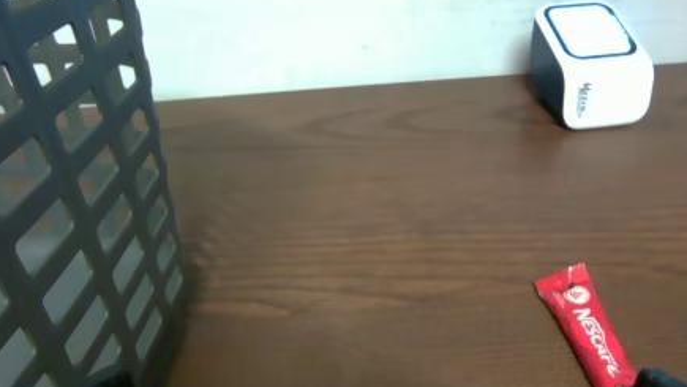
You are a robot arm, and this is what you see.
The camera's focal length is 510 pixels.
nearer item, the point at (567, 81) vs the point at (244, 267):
the point at (244, 267)
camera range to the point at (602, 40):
468mm
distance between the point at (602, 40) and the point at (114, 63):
431mm
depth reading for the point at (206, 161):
485mm
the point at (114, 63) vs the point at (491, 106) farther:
the point at (491, 106)
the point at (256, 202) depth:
426mm
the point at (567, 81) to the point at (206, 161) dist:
336mm
